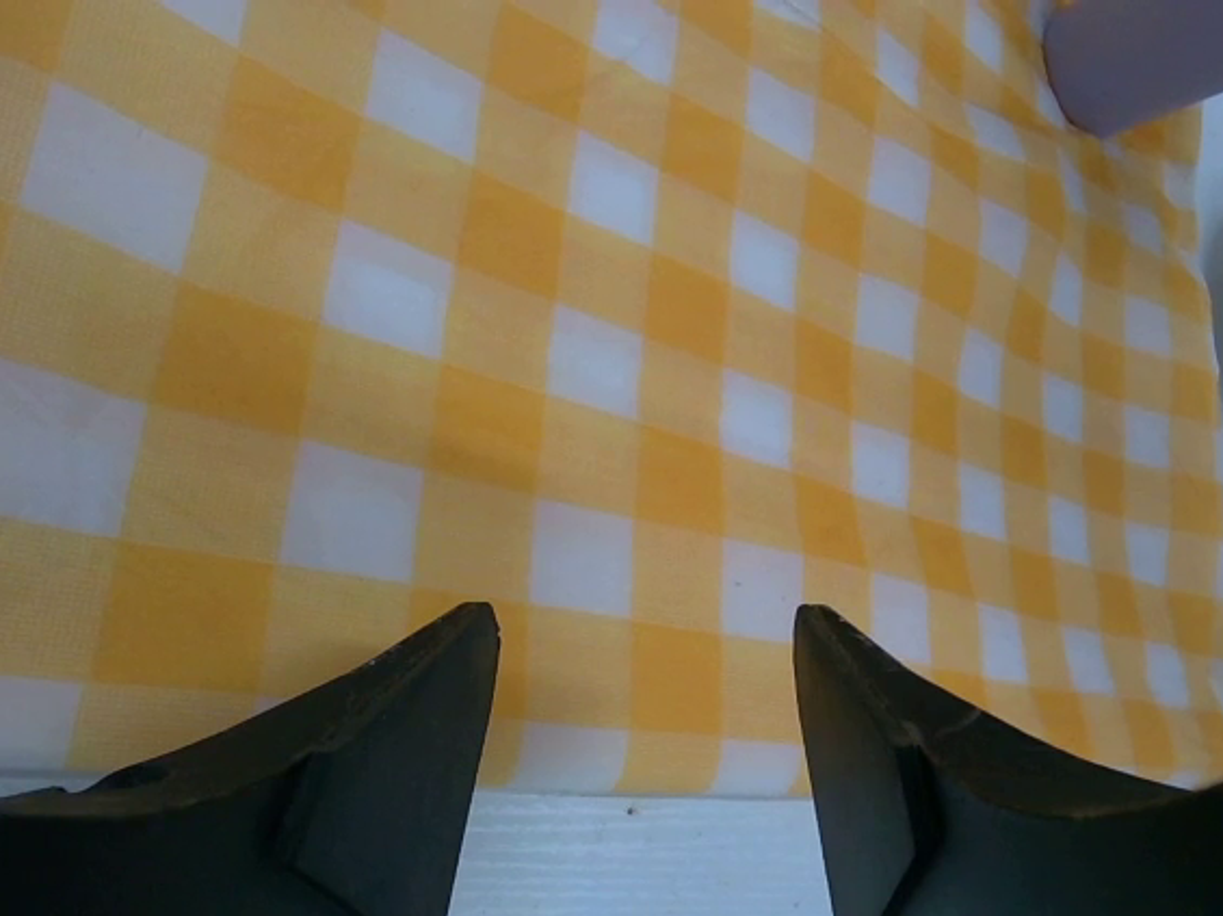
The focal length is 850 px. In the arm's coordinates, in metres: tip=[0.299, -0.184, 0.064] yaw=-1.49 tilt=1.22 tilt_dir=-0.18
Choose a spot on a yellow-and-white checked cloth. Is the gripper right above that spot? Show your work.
Yellow-and-white checked cloth: pixel (648, 325)
Where the gripper would land: (545, 649)
Gap right in the image ≈ 0.026 m
Gap up in the image ≈ 0.085 m
Image right, in the arm's axes = (cos(yaw), sin(yaw)) = (cos(-1.49), sin(-1.49)) = (0.081, -0.997)
Image up, in the arm's axes = (-sin(yaw), cos(yaw)) = (0.997, 0.081)
Move = gap right * image right + gap up * image up = 0.026 * (0.081, -0.997) + 0.085 * (0.997, 0.081) = (0.087, -0.019) m
Target = tip + move = (0.299, -0.184) + (0.087, -0.019) = (0.386, -0.203) m
Length of the move = sqrt(0.087^2 + (-0.019)^2) = 0.089 m
Lined up (within 0.02 m)? 0.089 >= 0.02, so no
